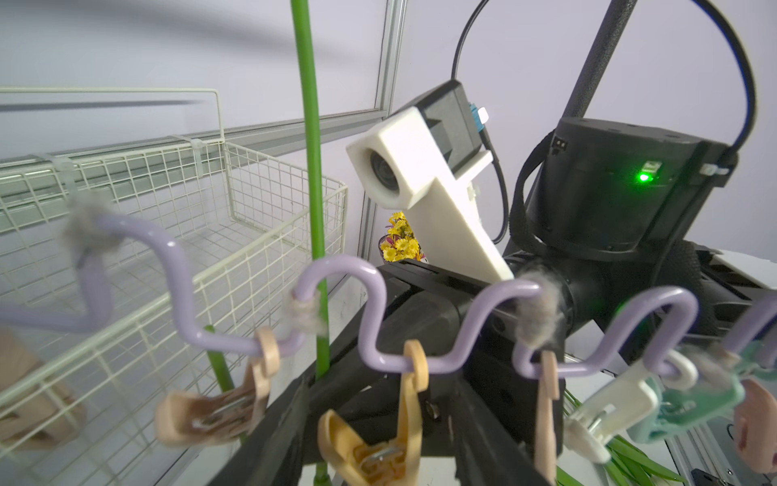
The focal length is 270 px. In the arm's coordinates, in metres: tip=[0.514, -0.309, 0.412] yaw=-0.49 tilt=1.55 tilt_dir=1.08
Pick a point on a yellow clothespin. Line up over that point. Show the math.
Yellow clothespin: pixel (381, 464)
Where the gripper would land: (382, 393)
Offset right in the image ~ 0.002 m
Offset up in the image ~ -0.012 m
Image right, in the arm's axes = (cos(yaw), sin(yaw)) = (cos(-0.49), sin(-0.49)) = (0.882, -0.471)
Image up, in the arm's axes = (-sin(yaw), cos(yaw)) = (0.471, 0.882)
Move = offset right * image right + offset up * image up = 0.002 * (0.882, -0.471) + (-0.012) * (0.471, 0.882) = (-0.004, -0.012) m
New position = tip + move = (0.514, -0.309) + (-0.004, -0.012) = (0.510, -0.321) m
Length of the move = sqrt((-0.004)**2 + (-0.012)**2) = 0.013 m
Already lined up (within 0.02 m)? 0.013 < 0.02, so yes
